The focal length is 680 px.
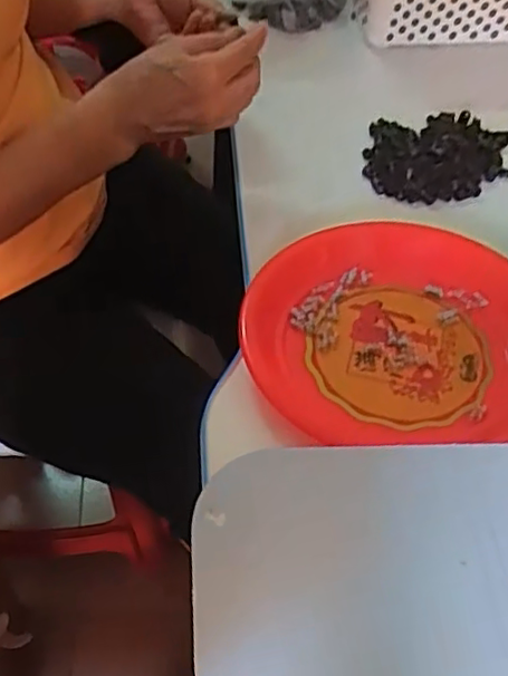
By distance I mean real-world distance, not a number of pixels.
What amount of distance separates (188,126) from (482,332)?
0.281m

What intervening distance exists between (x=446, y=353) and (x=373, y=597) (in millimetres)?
238

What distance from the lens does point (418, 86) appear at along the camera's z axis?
821 millimetres

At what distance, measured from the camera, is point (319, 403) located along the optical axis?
0.490m

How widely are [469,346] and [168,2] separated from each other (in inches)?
15.62

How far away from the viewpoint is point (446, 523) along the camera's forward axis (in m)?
0.355

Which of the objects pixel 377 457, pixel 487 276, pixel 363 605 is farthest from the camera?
pixel 487 276

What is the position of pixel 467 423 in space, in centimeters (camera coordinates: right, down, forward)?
(14.7, 6.2, 48.3)

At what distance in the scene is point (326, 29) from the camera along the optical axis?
80.8 centimetres

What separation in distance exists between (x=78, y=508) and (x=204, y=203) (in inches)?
21.14

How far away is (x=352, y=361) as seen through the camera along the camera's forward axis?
513mm

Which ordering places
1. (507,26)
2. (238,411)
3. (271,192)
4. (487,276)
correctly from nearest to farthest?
(238,411) → (487,276) → (271,192) → (507,26)

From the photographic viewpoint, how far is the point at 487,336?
54.3cm

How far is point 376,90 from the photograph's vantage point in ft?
2.689

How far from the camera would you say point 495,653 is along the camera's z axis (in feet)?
1.036

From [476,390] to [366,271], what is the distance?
13.1 centimetres

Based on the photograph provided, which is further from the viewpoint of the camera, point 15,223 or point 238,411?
point 15,223

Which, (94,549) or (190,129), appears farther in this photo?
(94,549)

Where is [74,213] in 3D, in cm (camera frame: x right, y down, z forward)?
(-16.3, -10.7, 63.4)

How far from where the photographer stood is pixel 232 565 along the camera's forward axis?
13.41 inches

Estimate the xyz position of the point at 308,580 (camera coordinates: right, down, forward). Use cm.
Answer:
(2.9, 12.7, 33.9)

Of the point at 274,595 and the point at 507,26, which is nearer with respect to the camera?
the point at 274,595

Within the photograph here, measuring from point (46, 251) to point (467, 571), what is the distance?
1.522 feet
